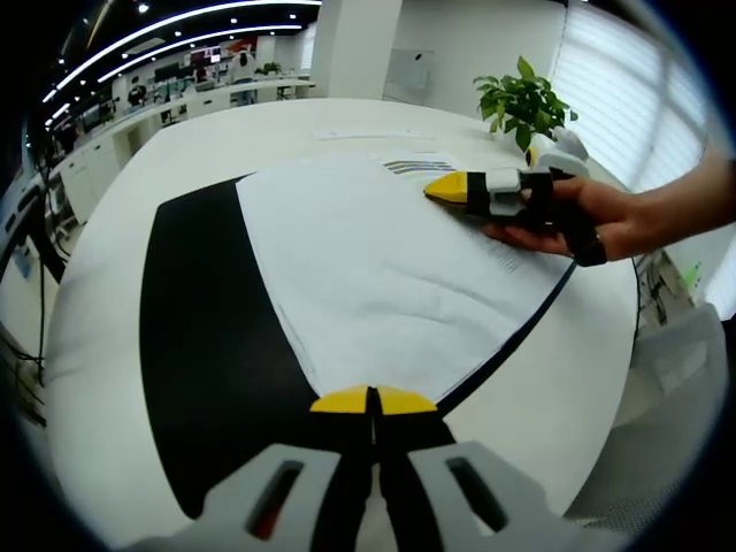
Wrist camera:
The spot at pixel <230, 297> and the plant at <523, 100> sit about 96.2 centimeters from each other.
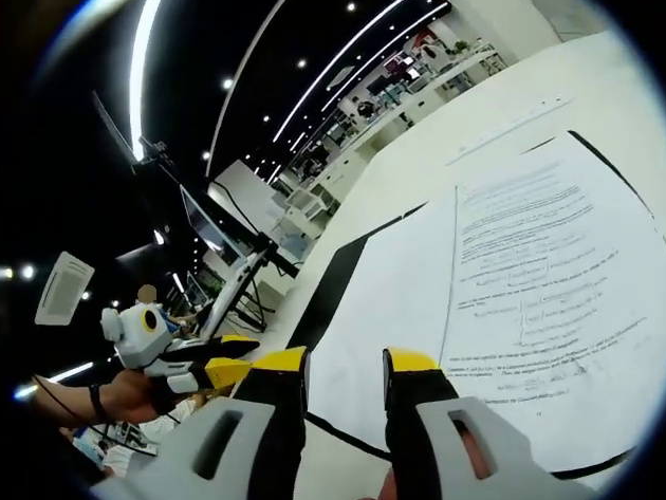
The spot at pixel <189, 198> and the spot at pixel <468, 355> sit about 55.0 centimeters from each other.
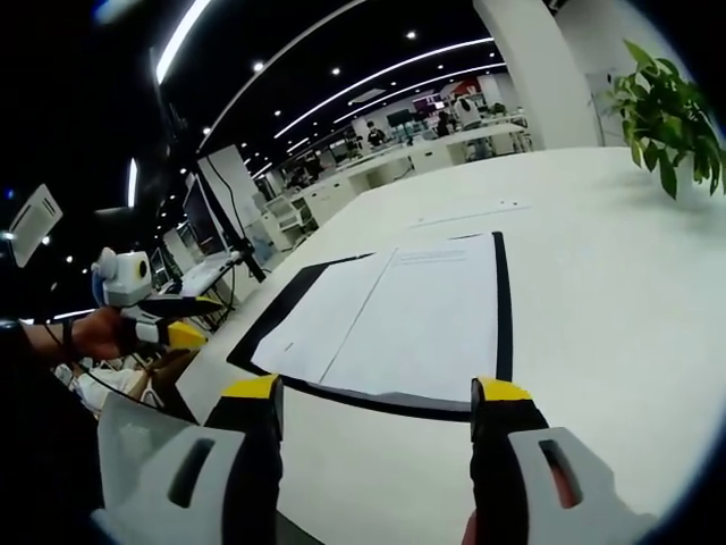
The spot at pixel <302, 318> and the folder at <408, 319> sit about 20.8 centimeters from each other.
